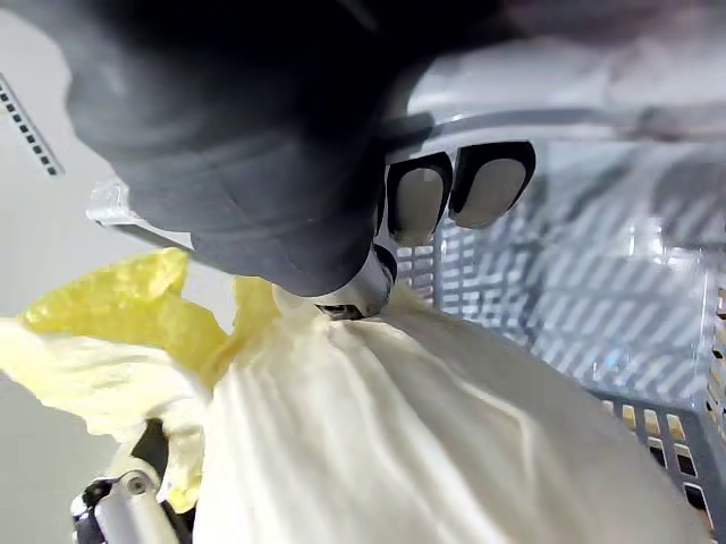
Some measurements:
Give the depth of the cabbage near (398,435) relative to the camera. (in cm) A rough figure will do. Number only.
7
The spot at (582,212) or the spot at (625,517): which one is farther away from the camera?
spot at (582,212)
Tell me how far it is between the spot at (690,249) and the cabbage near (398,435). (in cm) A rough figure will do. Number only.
30
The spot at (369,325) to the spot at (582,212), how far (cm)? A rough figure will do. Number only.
26
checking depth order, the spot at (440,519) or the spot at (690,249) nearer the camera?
spot at (440,519)
